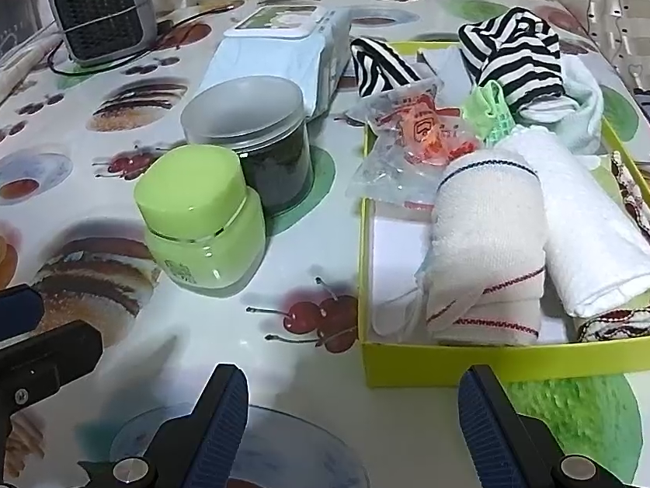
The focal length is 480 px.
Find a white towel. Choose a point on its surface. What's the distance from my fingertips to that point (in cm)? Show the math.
Where the fingertips would meet: pixel (352, 387), depth ~ 12.9 cm
White towel: pixel (488, 244), depth ~ 16.6 cm
Ahead = object depth - fingertip depth = 16.6 - 12.9 = 3.7 cm
Right of the fingertips ~ 4.9 cm
Down from the fingertips ~ -4.0 cm
Distance = sqrt(ahead**2 + right**2 + down**2) = sqrt(3.7**2 + 4.9**2 + (-4.0)**2) = 7.3 cm
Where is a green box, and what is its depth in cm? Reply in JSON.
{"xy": [388, 364], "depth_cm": 18.0}
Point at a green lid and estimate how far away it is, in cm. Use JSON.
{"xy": [189, 192], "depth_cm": 19.8}
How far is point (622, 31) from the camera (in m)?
0.583
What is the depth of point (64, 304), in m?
0.238
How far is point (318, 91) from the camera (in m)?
0.305
